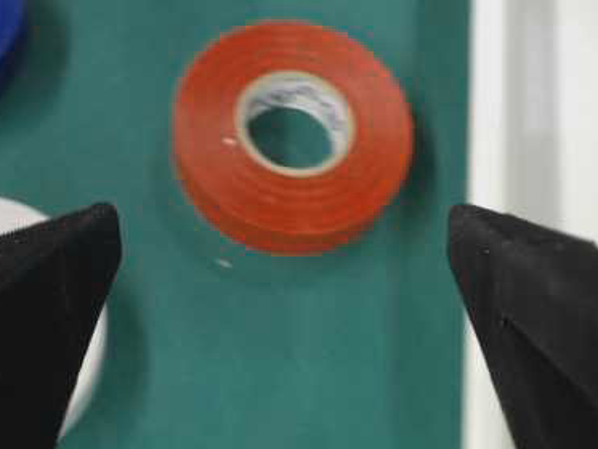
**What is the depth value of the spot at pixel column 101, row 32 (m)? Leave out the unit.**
0.338

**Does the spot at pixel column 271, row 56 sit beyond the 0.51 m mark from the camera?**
No.

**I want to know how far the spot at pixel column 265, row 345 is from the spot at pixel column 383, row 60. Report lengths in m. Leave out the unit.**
0.108

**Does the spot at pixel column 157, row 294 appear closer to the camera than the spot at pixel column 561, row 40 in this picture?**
Yes.

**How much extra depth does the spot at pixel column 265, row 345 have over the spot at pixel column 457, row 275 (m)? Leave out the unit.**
0.144

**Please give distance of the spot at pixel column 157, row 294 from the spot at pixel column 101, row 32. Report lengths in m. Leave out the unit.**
0.092

